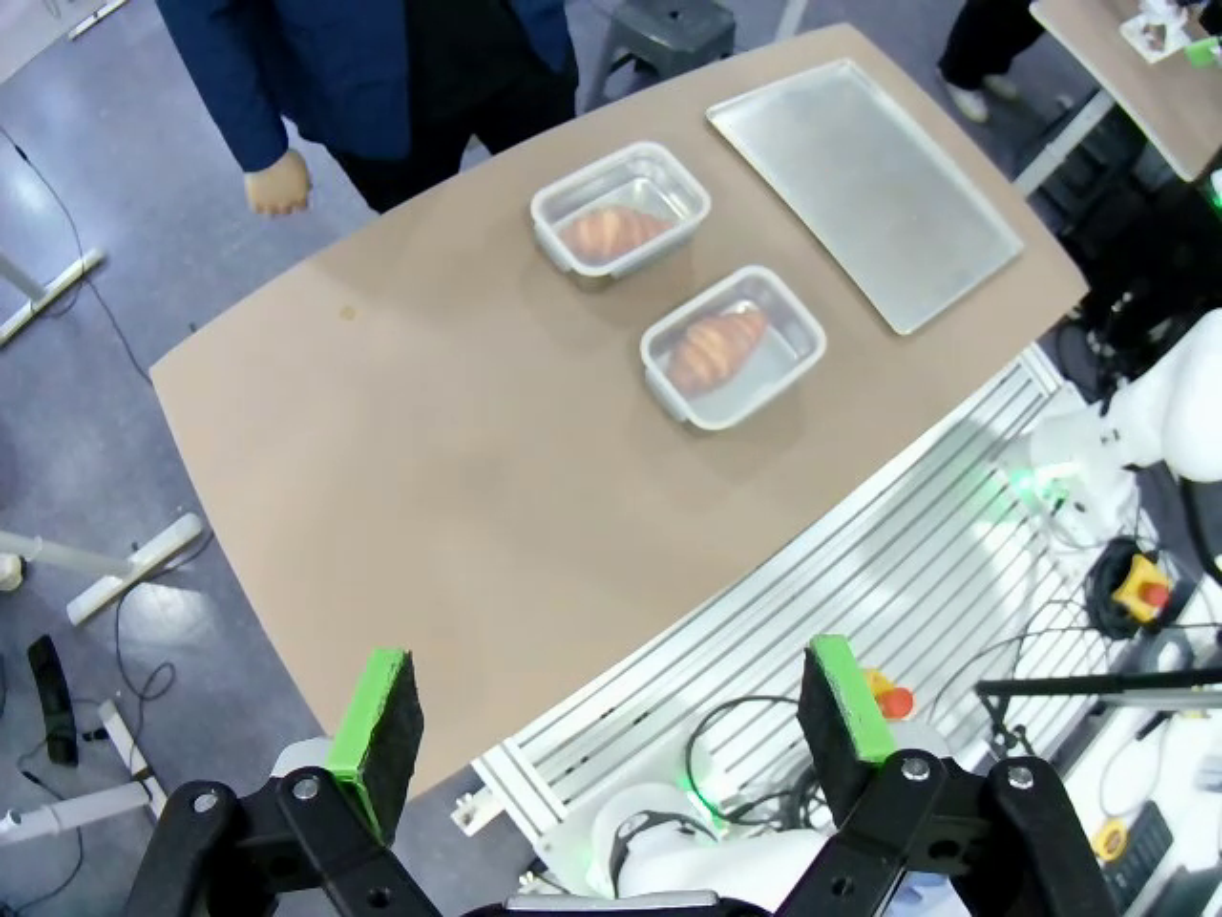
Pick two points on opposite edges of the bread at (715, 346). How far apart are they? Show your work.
Physical size ≈ 7.2 cm
Endpoints: (693, 324), (739, 370)
Size in the image = √((739 - 693)² + (370 - 324)²) = 65 px
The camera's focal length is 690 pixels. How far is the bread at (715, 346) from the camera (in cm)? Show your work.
Depth = focal length × physical size / size in the image = 690 × 7.2 / 65 = 76.4 cm
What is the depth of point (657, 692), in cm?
81.5
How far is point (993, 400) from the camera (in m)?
0.954
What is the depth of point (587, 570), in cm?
71.0
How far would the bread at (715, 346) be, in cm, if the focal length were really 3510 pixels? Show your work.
Depth = focal length × physical size / size in the image = 3510 × 7.2 / 65 = 388.8 cm
